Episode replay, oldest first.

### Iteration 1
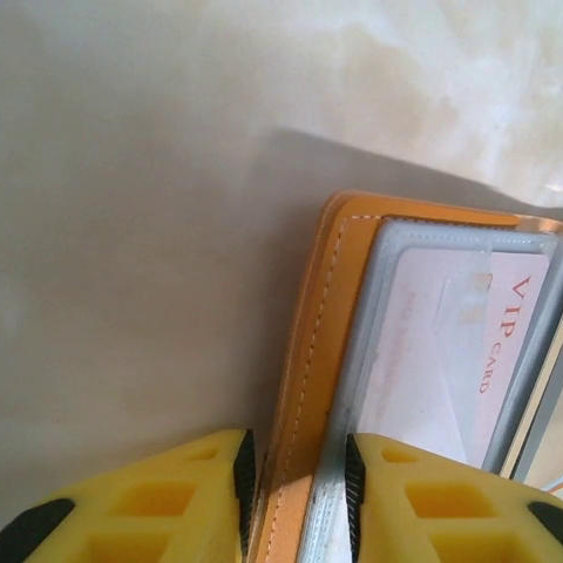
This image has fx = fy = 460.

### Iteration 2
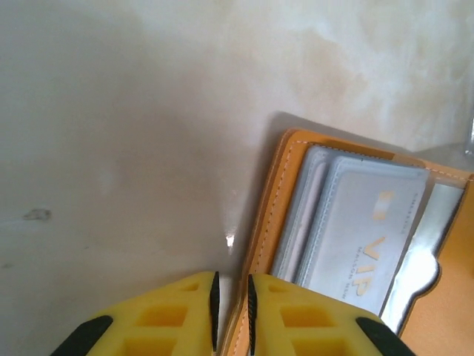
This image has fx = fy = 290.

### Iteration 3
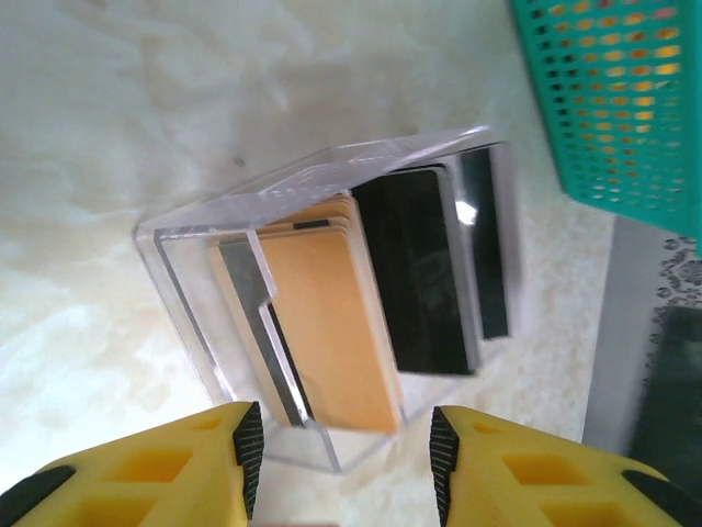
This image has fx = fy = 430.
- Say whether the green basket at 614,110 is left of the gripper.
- no
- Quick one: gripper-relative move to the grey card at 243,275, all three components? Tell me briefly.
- 1 in left, 0 in up and 3 in forward.
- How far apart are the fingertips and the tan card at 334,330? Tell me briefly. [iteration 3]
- approx 2 in

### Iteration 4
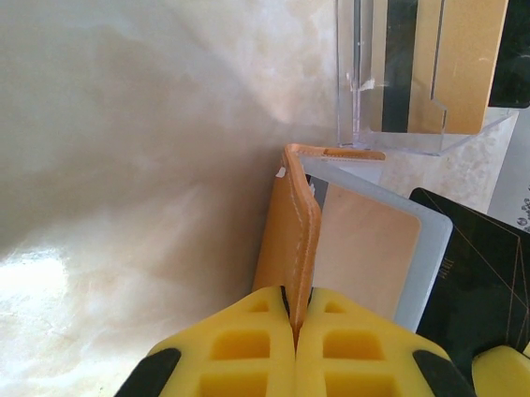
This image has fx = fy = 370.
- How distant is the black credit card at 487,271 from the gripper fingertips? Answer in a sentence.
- I estimate 3 in.

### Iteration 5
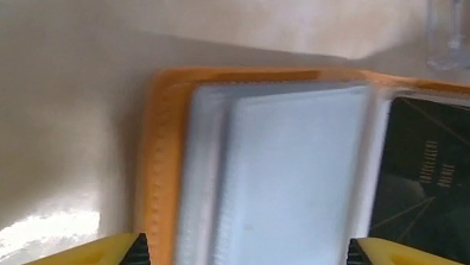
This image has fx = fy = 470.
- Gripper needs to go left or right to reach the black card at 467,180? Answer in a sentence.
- I'm going with right.

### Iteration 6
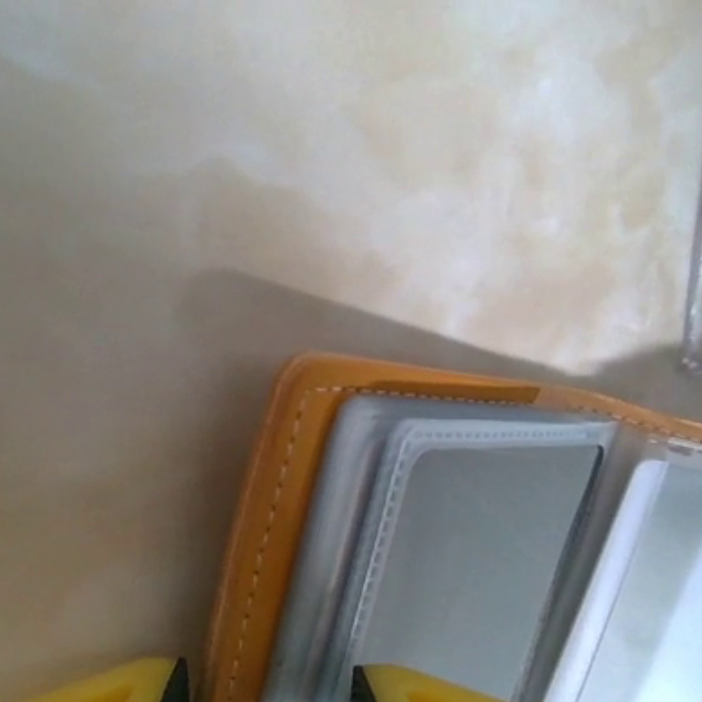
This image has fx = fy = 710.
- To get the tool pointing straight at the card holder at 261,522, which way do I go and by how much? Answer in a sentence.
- The offset is 0 in left and 1 in up.
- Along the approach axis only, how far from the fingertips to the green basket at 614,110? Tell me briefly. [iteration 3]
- Looks like 9 in.
